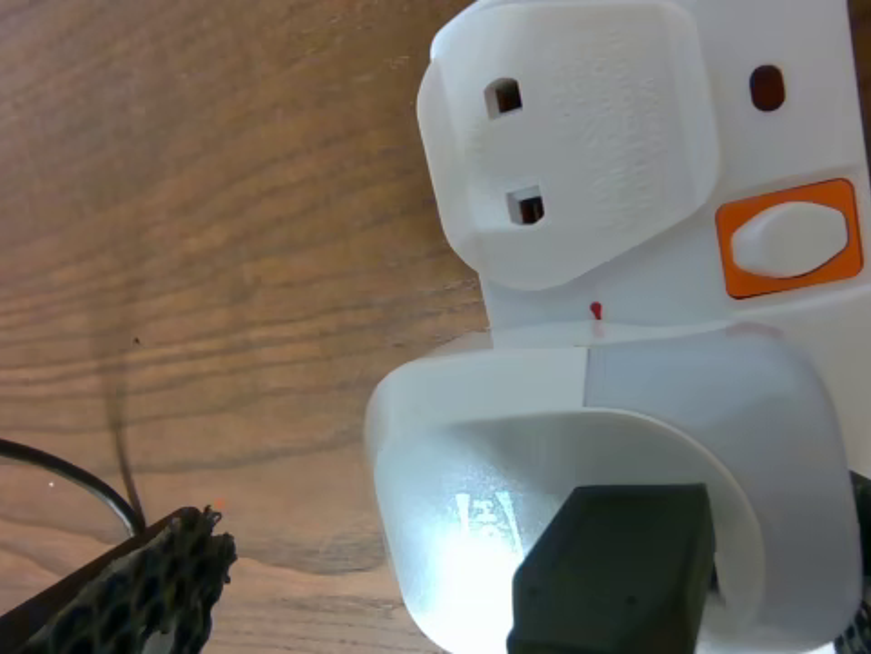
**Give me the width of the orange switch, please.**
21 mm

